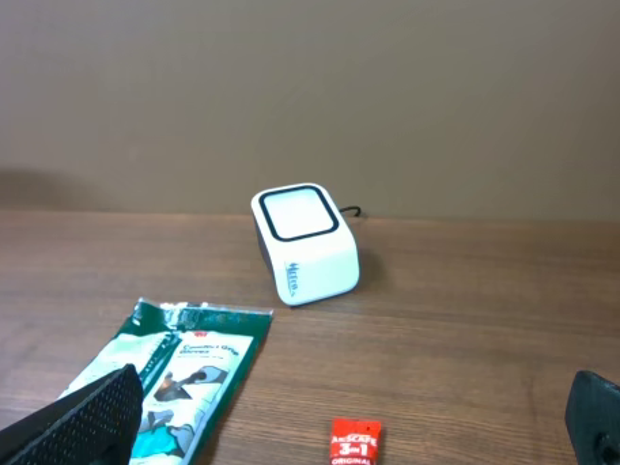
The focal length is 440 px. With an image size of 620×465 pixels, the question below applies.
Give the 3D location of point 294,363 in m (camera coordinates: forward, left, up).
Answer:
(0.379, 0.012, -0.112)

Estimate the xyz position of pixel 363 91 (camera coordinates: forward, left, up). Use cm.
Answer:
(56.2, -7.0, 18.1)

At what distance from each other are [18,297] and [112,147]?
26.7cm

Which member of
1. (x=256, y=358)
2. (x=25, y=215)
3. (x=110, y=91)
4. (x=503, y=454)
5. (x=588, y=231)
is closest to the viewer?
(x=503, y=454)

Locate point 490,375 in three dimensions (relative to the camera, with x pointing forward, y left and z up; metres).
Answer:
(0.341, -0.145, -0.115)

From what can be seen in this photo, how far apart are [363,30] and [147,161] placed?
0.378 metres

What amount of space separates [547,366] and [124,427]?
1.141 ft

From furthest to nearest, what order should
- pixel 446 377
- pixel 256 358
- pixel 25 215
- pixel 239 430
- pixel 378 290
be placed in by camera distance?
pixel 25 215, pixel 378 290, pixel 256 358, pixel 446 377, pixel 239 430

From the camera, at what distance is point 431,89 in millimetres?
538

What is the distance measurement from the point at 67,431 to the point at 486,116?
0.559 meters

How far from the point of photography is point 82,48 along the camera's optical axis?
635mm

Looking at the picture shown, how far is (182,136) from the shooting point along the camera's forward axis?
2.166 ft

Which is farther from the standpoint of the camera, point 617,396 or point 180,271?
point 180,271

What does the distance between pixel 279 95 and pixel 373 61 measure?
133mm

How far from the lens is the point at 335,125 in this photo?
59.2cm

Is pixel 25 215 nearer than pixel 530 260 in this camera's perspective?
No

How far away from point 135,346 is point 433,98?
43.2cm

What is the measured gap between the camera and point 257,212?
48.4 centimetres

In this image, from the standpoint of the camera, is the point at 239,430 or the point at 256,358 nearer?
the point at 239,430

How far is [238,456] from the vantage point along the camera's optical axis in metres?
0.303

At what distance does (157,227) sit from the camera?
677 mm

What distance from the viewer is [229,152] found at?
2.145 ft

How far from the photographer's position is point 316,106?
23.12 inches
